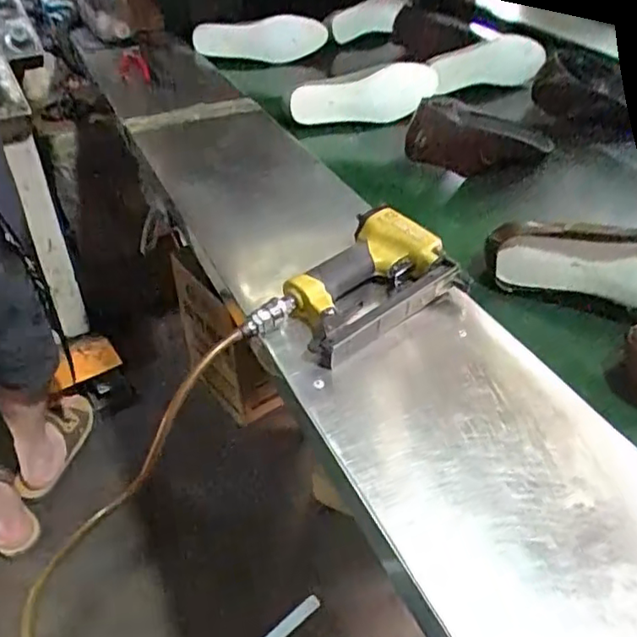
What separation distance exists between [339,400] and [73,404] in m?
0.989

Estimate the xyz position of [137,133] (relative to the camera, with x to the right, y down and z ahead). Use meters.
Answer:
(-0.320, -0.326, 1.060)

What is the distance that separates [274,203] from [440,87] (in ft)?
1.507

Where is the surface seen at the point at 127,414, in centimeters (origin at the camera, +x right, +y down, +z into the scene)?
(-46.3, 23.3, 145.9)

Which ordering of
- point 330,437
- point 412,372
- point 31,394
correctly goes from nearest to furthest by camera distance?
point 330,437 < point 412,372 < point 31,394

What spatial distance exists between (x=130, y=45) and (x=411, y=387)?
3.620 feet

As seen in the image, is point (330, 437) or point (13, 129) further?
point (13, 129)

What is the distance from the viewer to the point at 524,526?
0.429 meters

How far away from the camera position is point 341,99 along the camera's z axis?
107.7 centimetres

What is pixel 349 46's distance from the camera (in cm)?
148.5

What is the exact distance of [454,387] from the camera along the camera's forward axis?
533mm

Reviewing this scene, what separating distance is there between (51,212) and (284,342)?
2.749 feet

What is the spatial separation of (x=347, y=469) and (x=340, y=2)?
1300mm

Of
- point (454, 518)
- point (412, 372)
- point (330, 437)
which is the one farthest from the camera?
point (412, 372)

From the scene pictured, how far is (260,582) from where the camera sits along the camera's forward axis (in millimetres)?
1270

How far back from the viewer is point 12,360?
0.954 meters

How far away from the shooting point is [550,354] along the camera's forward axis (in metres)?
0.656

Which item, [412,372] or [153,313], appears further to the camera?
[153,313]

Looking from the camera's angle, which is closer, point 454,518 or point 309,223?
point 454,518

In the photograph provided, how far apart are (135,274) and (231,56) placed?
0.558 m

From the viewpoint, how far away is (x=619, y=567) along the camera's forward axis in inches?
16.13

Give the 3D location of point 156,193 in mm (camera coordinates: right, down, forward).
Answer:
(-329, -255, 1219)

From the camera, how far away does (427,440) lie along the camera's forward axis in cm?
48.6
